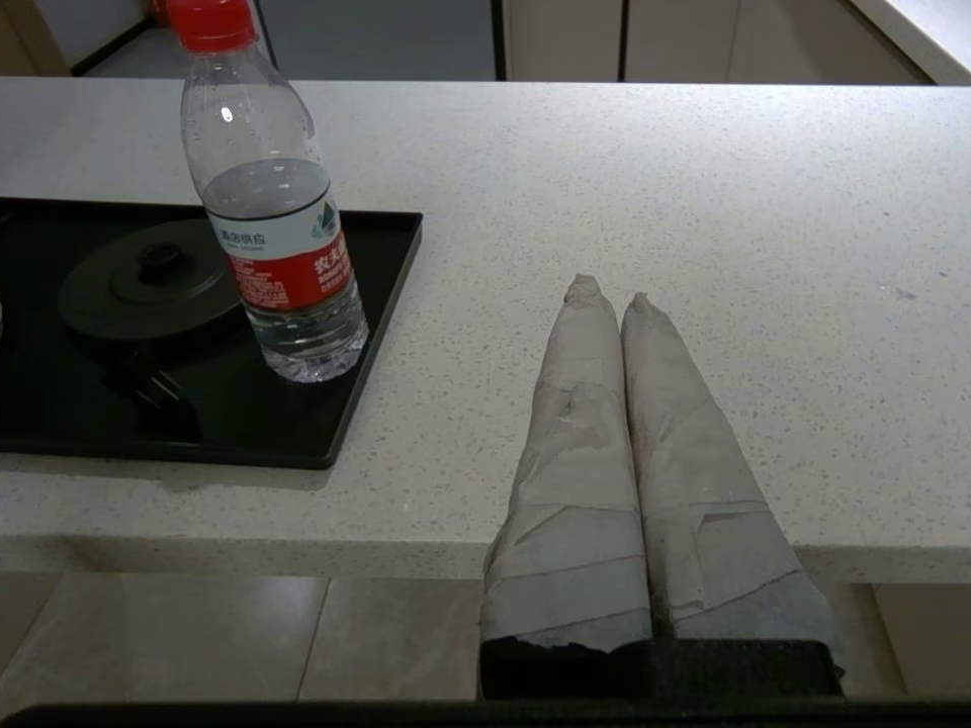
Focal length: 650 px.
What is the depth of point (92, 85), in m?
0.740
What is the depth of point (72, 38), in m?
3.007
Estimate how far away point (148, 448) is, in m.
0.356
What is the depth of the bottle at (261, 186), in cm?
31.2
